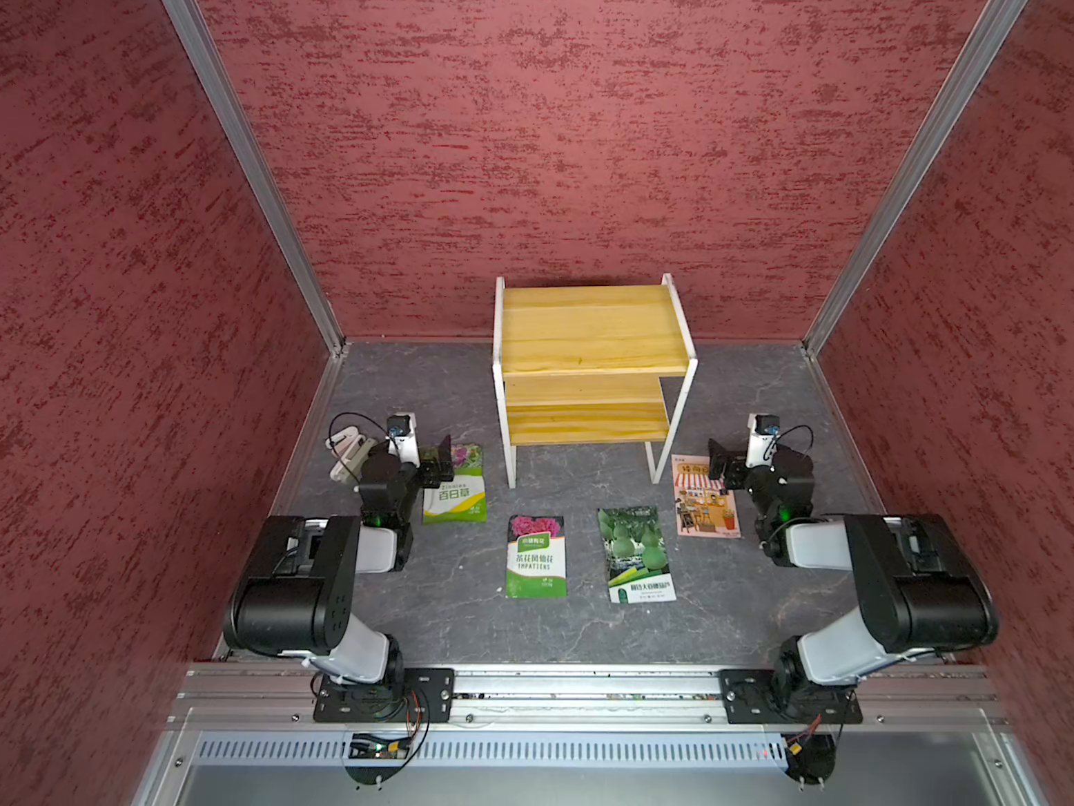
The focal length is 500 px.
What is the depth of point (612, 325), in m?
0.781
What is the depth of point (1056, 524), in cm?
67.0
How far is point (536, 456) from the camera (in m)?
1.026
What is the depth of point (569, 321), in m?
0.796
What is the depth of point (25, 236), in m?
0.532
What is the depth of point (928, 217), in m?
0.902
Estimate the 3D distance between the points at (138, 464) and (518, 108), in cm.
78.3
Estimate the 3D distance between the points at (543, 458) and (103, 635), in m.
0.696
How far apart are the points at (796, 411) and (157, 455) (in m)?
1.183
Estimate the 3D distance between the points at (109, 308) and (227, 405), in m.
0.266
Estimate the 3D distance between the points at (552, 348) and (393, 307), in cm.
60.2
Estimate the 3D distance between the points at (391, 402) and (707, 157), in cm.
81.5
